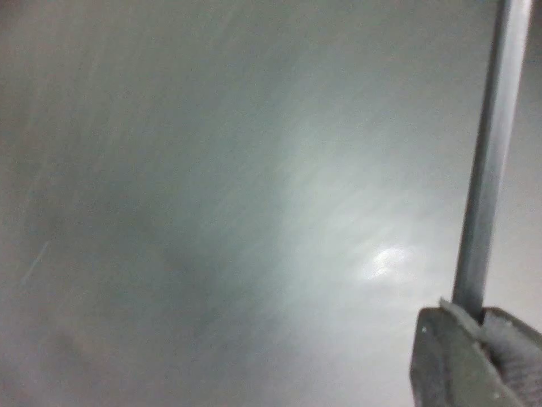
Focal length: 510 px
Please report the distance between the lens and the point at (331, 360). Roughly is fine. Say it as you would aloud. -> ten inches
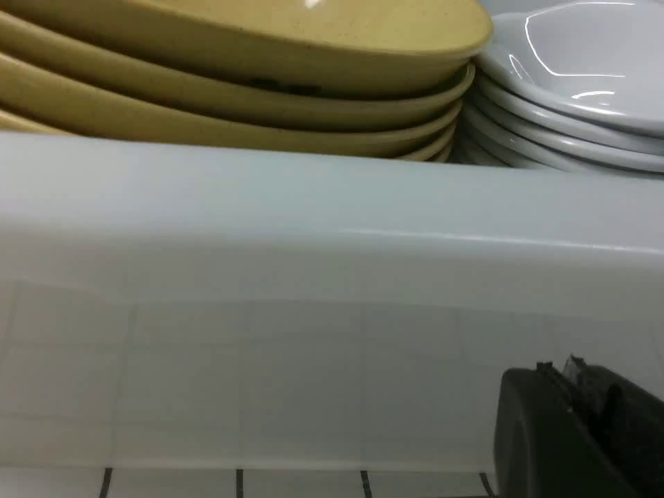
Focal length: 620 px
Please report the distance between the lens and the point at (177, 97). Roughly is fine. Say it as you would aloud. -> seven inches
